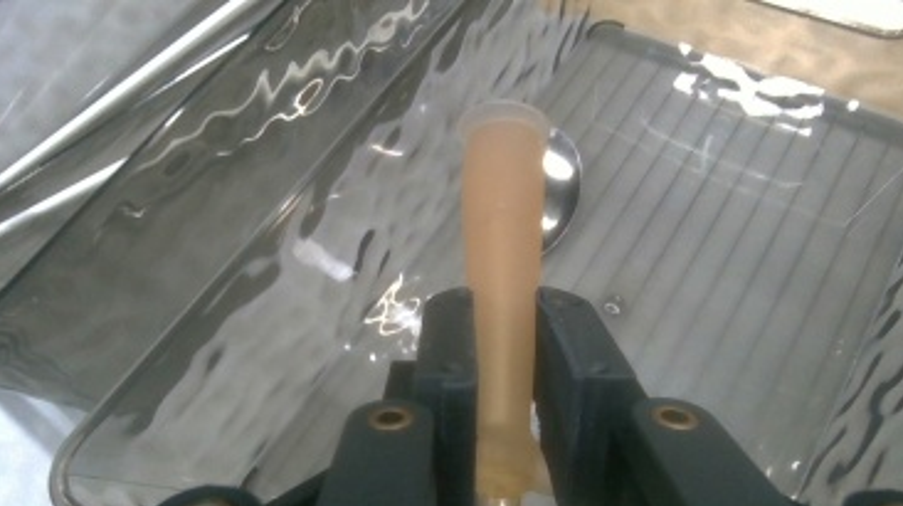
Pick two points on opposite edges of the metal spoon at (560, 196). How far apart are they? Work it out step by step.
Real size: about 4.0 cm
Edges: (559, 241), (563, 132)
Apparent size = sqrt((563 - 559)^2 + (241 - 132)^2) = 109 px
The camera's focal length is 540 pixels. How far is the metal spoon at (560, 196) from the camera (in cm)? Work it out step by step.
Distance from the camera = focal length * real size / apparent size = 540 * 4.0 / 109 = 19.8 cm
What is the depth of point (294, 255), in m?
0.148
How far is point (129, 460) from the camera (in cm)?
12.6
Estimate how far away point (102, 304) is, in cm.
15.9
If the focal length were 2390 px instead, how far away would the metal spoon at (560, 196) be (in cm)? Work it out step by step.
Distance from the camera = focal length * real size / apparent size = 2390 * 4.0 / 109 = 87.7 cm
